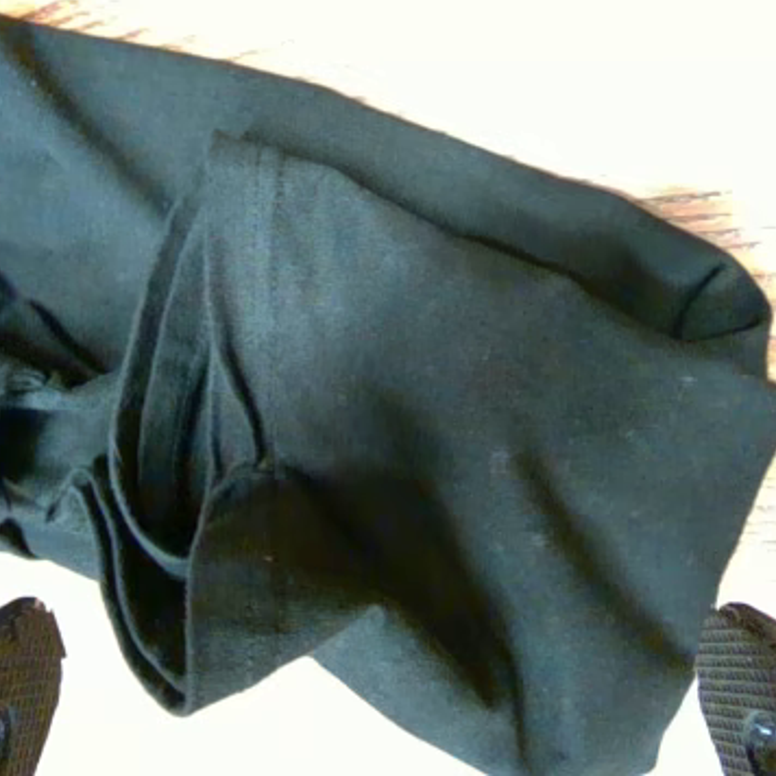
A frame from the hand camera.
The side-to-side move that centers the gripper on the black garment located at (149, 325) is 0.072 m left.
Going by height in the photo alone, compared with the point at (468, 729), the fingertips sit higher.
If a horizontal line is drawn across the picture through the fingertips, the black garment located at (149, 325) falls above it.
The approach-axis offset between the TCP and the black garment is 0.135 m.
